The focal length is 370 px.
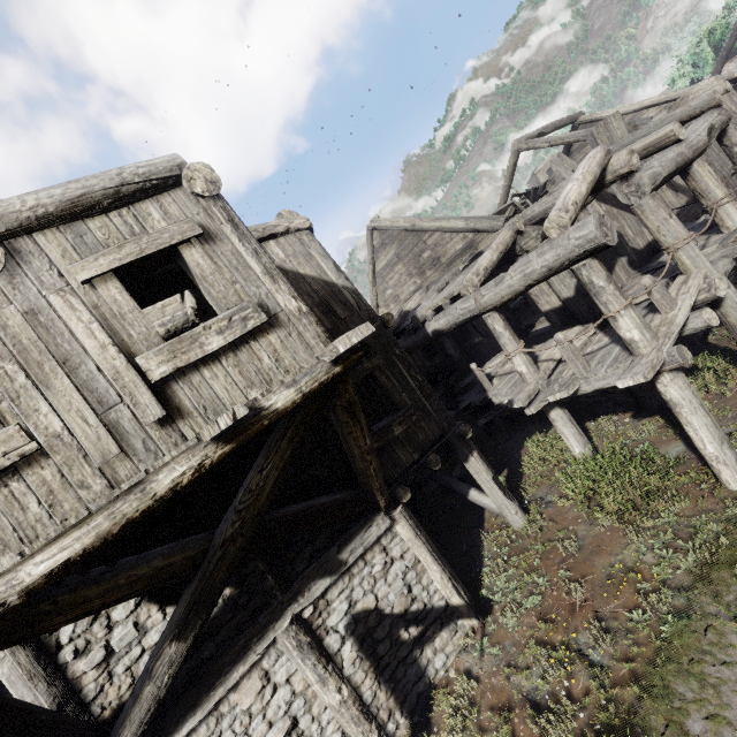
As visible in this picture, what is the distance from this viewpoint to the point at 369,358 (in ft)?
24.3

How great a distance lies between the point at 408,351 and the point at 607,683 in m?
8.31

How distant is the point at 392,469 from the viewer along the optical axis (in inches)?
277

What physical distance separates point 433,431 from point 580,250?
4208 millimetres

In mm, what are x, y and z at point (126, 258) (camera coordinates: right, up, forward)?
(-2508, 1138, 3812)

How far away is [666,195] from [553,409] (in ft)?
27.8

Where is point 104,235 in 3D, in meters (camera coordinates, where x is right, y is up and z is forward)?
(-2.79, 1.41, 3.90)

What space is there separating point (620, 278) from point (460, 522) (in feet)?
24.6

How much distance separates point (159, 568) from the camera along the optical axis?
407cm

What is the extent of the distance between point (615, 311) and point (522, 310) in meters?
15.8

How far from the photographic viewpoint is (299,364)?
4.36 metres

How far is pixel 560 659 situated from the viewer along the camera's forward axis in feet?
17.7

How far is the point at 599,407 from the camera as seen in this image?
9820mm

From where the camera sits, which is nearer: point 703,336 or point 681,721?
point 681,721

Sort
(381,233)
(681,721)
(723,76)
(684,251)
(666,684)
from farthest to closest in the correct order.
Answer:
(723,76) → (381,233) → (684,251) → (666,684) → (681,721)

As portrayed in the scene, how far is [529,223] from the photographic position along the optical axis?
8828mm

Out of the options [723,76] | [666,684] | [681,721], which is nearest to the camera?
[681,721]

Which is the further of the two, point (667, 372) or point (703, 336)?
point (703, 336)

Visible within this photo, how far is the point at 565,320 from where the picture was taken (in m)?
9.24

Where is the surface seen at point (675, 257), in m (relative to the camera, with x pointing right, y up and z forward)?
(5.77, 2.09, 6.93)

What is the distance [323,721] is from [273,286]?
6369 millimetres

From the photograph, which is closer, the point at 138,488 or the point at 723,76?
the point at 138,488

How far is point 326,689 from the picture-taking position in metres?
5.51
